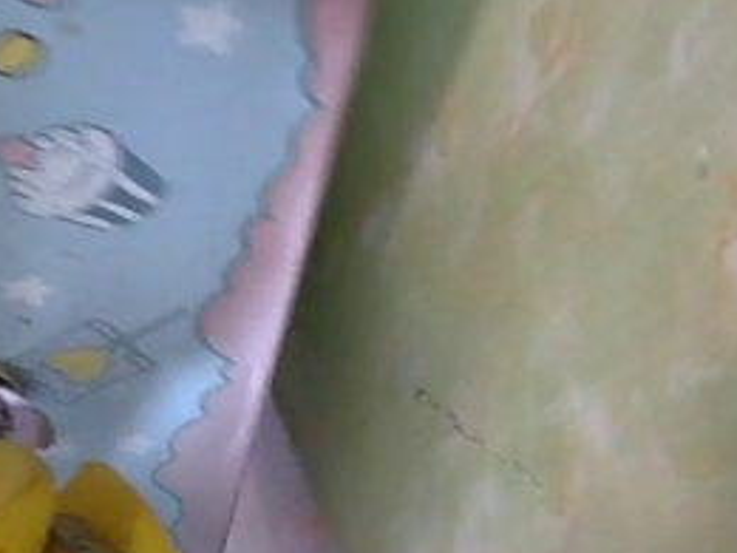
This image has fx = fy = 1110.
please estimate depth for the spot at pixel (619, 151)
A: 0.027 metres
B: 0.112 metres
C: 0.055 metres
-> B
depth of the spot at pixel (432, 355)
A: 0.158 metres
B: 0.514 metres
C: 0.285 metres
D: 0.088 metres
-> A
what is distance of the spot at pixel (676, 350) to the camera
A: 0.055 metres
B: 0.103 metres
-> B
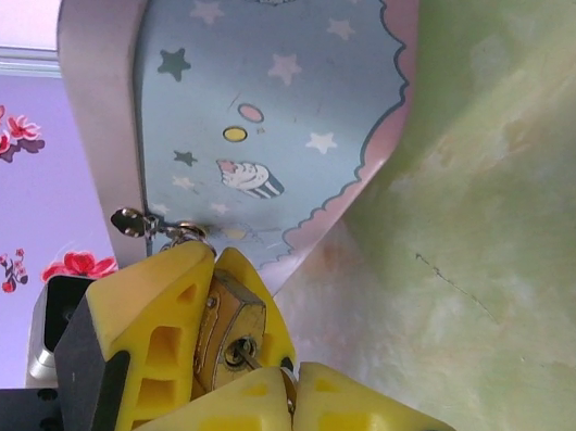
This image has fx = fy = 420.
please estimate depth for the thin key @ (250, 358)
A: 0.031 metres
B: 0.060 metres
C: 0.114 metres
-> C
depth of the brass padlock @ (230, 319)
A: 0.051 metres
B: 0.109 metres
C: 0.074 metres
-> B
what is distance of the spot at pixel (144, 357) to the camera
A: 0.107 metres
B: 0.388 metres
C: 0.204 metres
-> A
